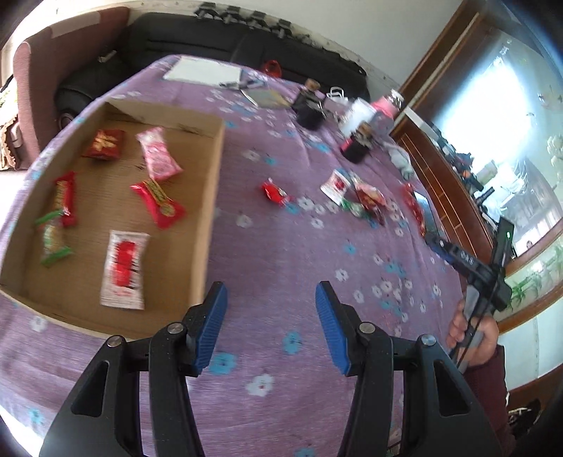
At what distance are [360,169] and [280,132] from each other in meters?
0.194

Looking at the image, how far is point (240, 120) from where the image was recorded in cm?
36.7

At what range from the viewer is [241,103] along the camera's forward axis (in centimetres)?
41.2

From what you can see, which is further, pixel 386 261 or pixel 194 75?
pixel 194 75

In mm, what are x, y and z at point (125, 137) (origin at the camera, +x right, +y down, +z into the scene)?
(-209, -134, 240)

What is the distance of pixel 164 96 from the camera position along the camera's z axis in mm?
327

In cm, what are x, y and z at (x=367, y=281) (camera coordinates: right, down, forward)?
(13.6, 7.2, 27.9)

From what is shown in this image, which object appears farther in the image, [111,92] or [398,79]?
[398,79]

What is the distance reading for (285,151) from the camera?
36.1cm

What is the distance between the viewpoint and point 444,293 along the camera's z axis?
35.5 cm

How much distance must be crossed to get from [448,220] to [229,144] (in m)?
1.118

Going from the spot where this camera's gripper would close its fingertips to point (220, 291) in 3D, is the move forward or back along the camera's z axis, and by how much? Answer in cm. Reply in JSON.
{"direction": "back", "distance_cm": 2.6}

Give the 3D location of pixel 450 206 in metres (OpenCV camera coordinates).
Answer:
(0.931, -0.127, 0.840)

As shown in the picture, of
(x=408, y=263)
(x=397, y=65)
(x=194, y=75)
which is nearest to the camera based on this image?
(x=408, y=263)

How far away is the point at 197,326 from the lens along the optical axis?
3.05 inches

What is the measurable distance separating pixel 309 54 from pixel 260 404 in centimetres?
170.0

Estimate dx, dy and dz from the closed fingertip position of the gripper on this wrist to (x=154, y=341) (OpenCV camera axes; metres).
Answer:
(-0.043, 0.007, -0.066)

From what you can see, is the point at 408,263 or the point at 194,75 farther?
the point at 194,75

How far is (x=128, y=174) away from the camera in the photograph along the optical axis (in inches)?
8.43

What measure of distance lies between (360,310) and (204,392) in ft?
0.676

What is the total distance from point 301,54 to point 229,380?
1.651 m

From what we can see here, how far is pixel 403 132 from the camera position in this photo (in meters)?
1.234

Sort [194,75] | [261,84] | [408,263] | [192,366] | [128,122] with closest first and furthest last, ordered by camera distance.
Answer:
[192,366] < [128,122] < [408,263] < [194,75] < [261,84]

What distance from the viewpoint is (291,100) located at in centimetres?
51.2

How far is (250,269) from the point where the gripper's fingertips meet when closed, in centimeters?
9.5

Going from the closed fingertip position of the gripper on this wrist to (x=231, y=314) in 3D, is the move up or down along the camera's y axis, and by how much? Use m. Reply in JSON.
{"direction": "down", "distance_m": 0.043}

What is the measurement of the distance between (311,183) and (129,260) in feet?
0.923
